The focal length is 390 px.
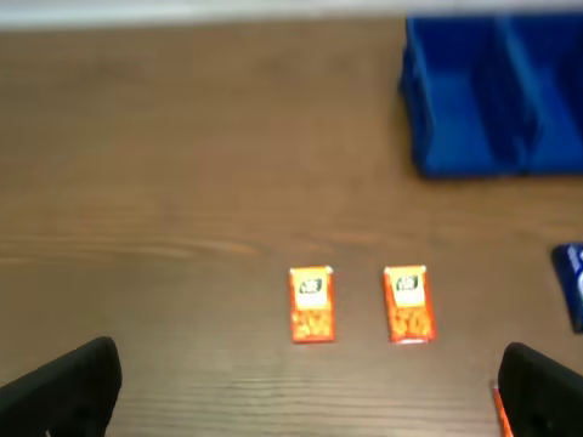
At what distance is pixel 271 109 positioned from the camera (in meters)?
0.462

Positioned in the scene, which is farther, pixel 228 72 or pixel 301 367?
pixel 228 72

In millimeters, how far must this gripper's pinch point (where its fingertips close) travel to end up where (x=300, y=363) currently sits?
248

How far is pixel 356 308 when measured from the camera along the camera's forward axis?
1.141ft

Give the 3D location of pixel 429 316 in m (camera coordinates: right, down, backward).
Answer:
(0.118, 0.083, -0.332)

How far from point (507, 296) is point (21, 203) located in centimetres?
49.3

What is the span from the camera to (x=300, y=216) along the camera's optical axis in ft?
1.295

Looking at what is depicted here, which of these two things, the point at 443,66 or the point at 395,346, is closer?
the point at 395,346

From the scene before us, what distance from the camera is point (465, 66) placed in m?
0.444

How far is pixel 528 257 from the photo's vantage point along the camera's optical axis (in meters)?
0.360

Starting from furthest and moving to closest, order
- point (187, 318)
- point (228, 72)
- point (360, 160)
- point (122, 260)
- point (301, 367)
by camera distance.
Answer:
point (228, 72), point (360, 160), point (122, 260), point (187, 318), point (301, 367)

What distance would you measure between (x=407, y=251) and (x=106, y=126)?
36.8 cm

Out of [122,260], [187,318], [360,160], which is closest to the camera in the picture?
[187,318]

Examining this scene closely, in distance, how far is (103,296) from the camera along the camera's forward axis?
0.367 m

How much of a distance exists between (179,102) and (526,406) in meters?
0.473

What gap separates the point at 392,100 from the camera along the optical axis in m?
0.459

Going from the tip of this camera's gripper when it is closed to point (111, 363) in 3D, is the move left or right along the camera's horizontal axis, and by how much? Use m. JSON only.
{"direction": "left", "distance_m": 0.047}

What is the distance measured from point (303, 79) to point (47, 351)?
0.391 metres

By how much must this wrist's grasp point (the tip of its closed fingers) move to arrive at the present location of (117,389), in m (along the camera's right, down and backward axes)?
(-0.048, 0.008, -0.005)

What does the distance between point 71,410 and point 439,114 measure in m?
0.446

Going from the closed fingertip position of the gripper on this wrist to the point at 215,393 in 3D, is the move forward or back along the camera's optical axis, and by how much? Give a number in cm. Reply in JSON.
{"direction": "forward", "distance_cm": 22.6}

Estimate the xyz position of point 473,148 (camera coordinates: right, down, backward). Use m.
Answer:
(0.196, -0.075, -0.417)

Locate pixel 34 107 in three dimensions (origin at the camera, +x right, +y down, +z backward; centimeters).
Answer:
(-31.4, -13.6, -48.7)

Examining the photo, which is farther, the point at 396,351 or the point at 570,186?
the point at 570,186

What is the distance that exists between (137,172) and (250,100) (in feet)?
0.509

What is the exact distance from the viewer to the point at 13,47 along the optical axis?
541mm

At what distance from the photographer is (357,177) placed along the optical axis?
0.412 meters
